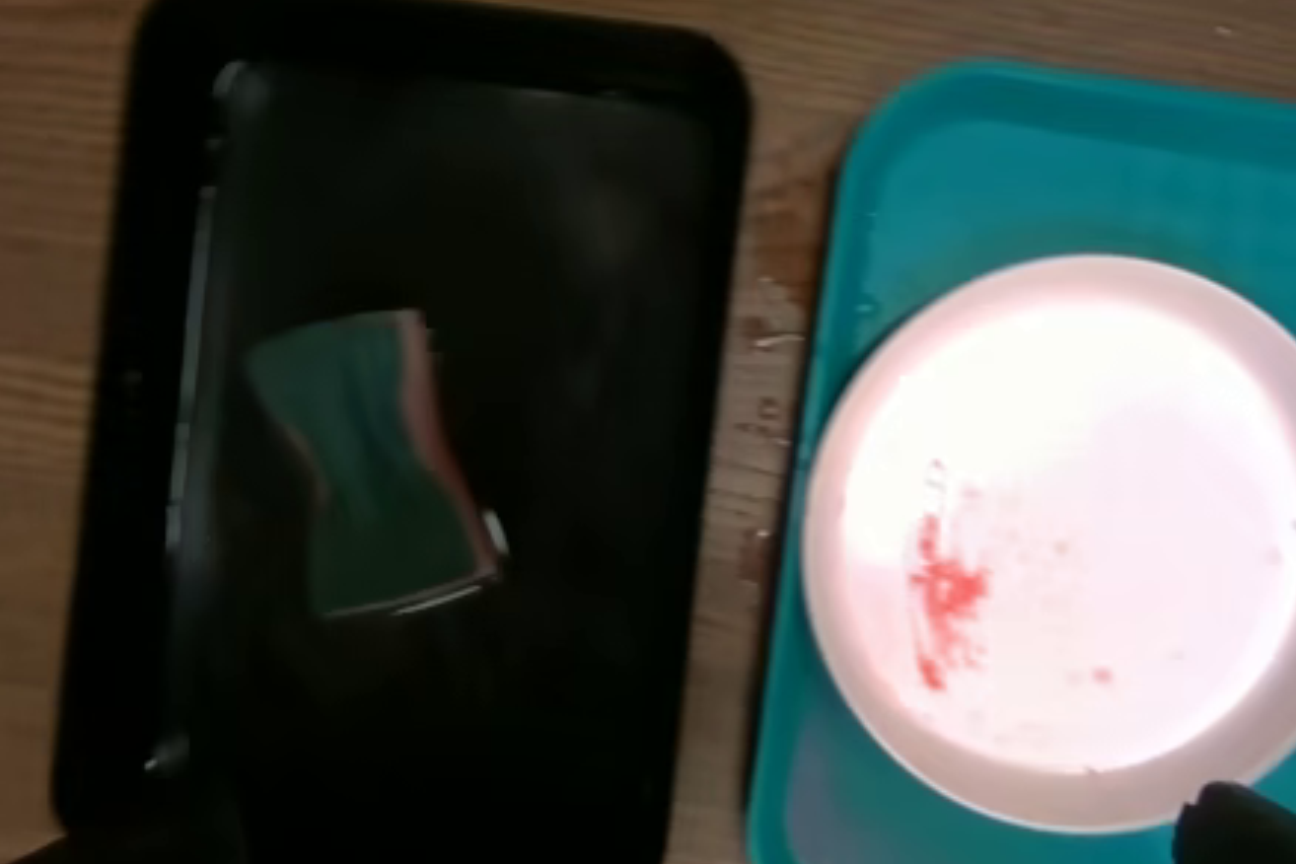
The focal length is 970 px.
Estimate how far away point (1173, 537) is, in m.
0.327
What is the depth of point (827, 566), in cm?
30.9
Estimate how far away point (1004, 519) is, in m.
0.325
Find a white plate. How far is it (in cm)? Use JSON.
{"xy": [1096, 516], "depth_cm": 32.6}
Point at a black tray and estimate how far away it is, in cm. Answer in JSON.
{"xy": [463, 161], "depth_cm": 32.1}
